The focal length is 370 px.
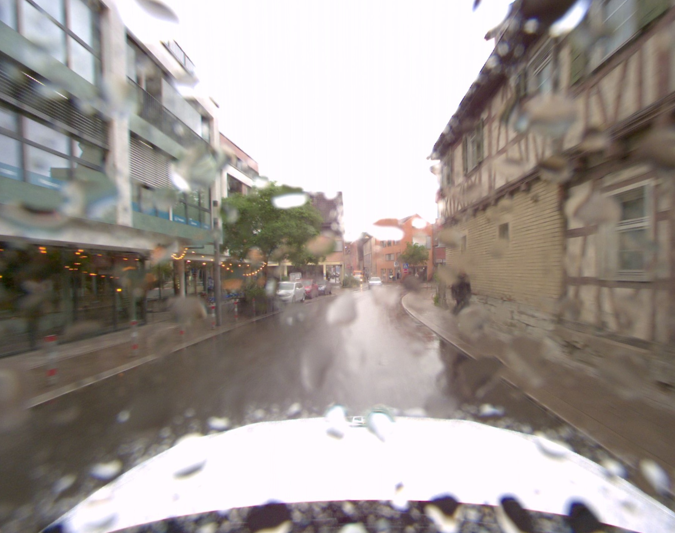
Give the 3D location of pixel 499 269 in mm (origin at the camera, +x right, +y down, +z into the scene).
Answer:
(4317, 72, 9430)

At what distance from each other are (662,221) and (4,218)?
10846mm

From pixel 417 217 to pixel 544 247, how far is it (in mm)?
60274

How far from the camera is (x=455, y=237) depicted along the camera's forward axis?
13.9 metres

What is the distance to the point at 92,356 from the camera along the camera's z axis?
251 inches

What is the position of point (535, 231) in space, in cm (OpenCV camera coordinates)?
(420, -73, 750)

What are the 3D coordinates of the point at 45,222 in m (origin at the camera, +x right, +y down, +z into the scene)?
(-6.25, -0.92, 8.26)

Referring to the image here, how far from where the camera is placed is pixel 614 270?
5438mm

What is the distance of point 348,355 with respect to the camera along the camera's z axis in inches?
284

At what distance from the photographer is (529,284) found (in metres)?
7.81

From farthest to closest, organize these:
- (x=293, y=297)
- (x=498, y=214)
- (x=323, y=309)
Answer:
(x=293, y=297) > (x=323, y=309) > (x=498, y=214)

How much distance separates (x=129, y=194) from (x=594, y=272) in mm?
11398

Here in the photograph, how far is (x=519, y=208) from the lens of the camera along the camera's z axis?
8266 millimetres

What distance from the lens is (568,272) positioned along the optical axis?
21.1 ft

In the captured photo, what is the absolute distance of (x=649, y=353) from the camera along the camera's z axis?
4396 mm

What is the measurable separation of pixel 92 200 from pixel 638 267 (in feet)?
36.8

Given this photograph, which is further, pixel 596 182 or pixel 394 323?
pixel 394 323

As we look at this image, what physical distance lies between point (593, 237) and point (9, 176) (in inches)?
422

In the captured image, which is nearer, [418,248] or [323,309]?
[323,309]

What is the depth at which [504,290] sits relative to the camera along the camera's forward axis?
910cm

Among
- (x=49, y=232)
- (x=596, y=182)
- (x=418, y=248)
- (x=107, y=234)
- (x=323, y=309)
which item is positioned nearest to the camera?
(x=596, y=182)

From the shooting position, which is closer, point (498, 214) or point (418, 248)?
point (498, 214)

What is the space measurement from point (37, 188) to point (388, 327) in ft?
29.5
